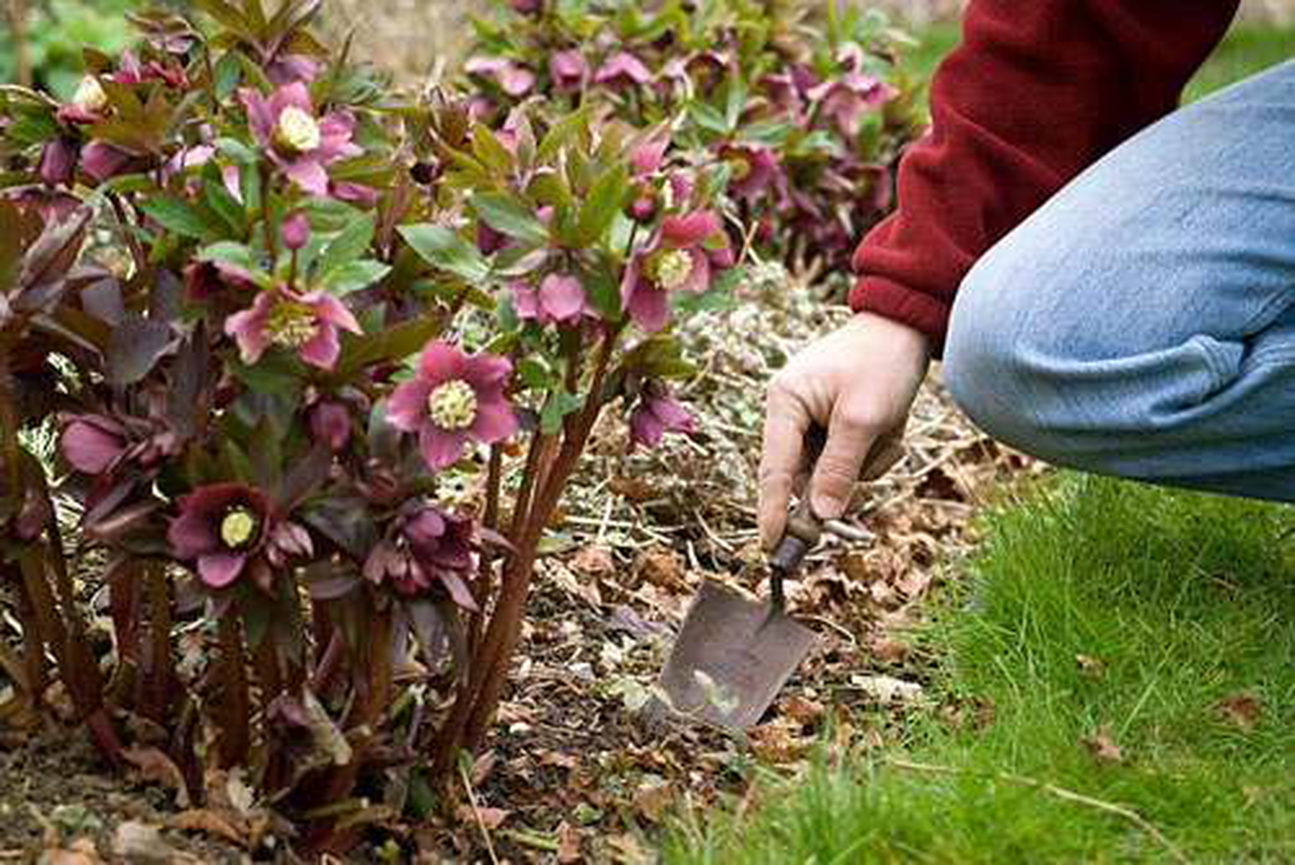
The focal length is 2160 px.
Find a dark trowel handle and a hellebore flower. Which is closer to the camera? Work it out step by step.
Dark trowel handle: at (793, 550), depth ≈ 123.7 cm
Hellebore flower: at (291, 325), depth ≈ 93.6 cm
Compare the depths: 93.6 < 123.7
Answer: hellebore flower
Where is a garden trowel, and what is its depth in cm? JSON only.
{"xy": [742, 640], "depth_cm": 127.9}
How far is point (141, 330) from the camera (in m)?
0.983
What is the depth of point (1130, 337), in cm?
121.9
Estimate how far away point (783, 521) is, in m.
1.226
